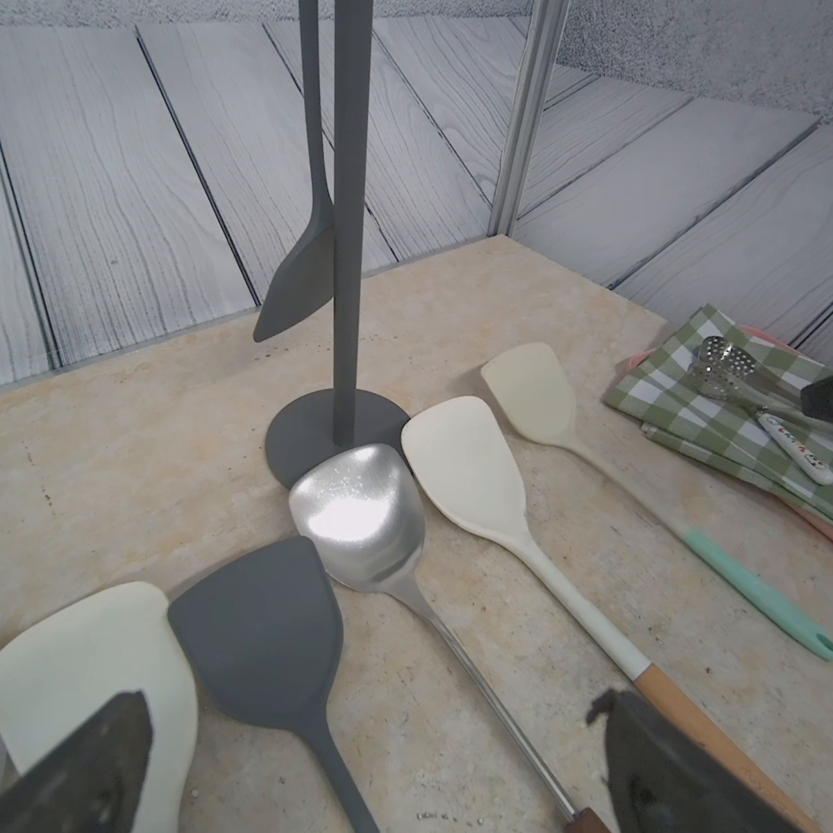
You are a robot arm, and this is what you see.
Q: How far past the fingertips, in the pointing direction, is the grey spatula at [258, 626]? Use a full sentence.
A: The approach-axis offset between the TCP and the grey spatula at [258, 626] is 13.3 centimeters.
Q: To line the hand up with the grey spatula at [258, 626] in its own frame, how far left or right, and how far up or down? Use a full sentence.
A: In the end effector's frame, pointing the fingers straight at the grey spatula at [258, 626] calls for a shift of 5.9 centimeters left and 12.3 centimeters down.
